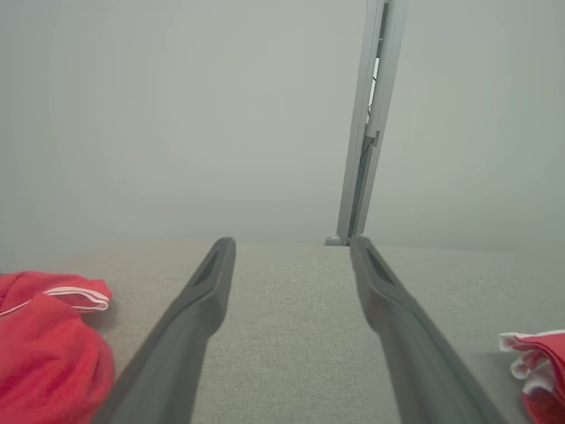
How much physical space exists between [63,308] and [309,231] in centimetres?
56.5

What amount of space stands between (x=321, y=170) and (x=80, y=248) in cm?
66.0

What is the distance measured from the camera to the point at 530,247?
0.71 metres

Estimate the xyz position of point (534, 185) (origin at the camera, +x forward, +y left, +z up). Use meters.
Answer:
(0.654, -0.609, 0.065)

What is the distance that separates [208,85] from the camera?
60.1 centimetres

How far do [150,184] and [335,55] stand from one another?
1.619ft

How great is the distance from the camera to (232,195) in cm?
69.8

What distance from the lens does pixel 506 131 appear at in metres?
0.61

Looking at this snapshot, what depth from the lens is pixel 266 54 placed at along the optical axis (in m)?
0.57

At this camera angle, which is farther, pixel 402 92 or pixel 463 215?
pixel 463 215

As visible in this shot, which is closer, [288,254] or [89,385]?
[89,385]

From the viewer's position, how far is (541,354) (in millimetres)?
195

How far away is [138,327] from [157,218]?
492 millimetres

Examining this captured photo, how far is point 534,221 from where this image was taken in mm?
692

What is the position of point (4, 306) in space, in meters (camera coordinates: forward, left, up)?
(0.251, 0.244, -0.083)

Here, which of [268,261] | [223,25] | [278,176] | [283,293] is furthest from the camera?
[278,176]

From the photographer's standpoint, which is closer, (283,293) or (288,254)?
(283,293)

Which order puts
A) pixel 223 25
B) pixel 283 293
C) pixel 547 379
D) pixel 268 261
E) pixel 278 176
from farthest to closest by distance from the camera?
pixel 278 176 > pixel 223 25 > pixel 268 261 > pixel 283 293 > pixel 547 379

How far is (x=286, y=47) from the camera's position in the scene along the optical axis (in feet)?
1.86

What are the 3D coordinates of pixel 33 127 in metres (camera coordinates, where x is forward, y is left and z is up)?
(0.648, 0.546, 0.185)

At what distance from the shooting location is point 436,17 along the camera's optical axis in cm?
53.8

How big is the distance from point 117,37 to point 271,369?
2.140 feet

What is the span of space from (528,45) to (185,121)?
0.71 m
